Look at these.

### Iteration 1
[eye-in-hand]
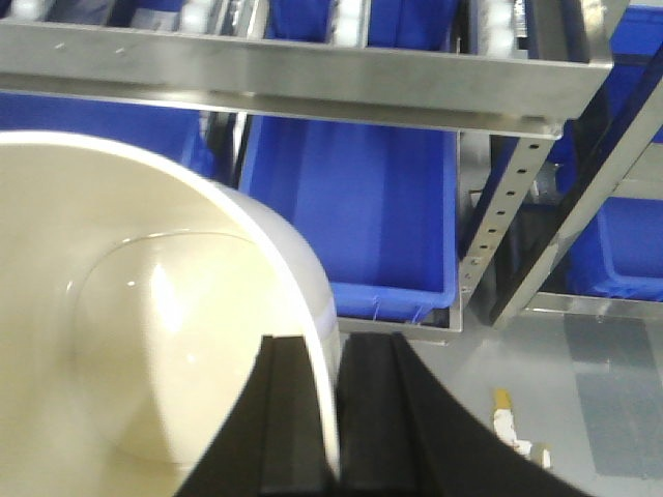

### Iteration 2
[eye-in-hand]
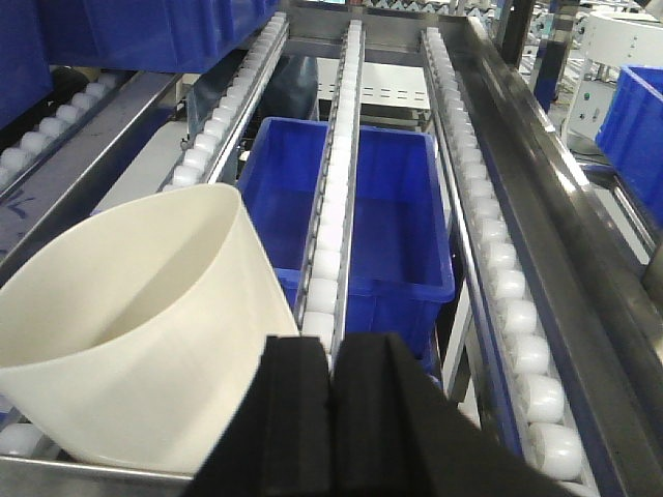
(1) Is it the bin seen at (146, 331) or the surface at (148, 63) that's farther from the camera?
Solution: surface at (148, 63)
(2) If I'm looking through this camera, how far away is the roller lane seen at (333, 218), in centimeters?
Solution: 44.5
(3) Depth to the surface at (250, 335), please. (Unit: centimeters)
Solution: 25.1
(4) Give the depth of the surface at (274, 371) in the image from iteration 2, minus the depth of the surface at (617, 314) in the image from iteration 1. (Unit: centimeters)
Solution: -94.5
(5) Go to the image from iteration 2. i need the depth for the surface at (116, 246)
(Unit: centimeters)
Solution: 30.0
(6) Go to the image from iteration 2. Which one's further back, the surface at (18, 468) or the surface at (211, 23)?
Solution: surface at (211, 23)
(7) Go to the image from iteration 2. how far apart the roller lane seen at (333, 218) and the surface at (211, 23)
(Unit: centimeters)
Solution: 30.3
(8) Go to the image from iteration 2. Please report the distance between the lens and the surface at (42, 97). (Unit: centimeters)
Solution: 56.3
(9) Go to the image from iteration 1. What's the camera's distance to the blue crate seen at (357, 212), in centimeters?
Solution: 95.0
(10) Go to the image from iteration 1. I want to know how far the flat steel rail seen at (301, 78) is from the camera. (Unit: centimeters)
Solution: 47.4
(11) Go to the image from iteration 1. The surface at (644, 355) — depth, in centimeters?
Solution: 107.4
